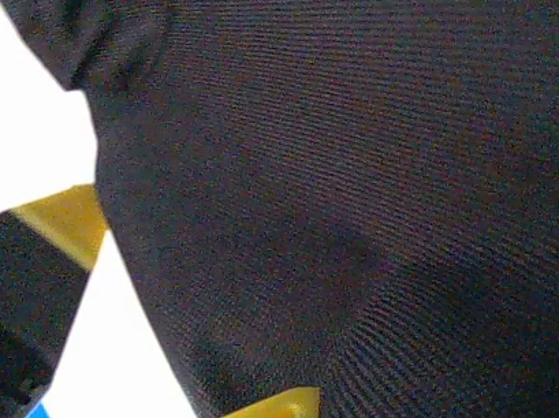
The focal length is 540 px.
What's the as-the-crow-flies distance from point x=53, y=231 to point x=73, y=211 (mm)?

The distance is about 14 mm.

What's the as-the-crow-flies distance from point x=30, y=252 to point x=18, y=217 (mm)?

The distance is about 13 mm.

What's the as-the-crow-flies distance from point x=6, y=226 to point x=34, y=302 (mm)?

The distance is about 29 mm.

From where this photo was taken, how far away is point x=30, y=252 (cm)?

19.5 cm from the camera.

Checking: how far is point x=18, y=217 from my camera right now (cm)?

19.5 cm or so.

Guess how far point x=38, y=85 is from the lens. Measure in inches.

Approximately 24.6 in.

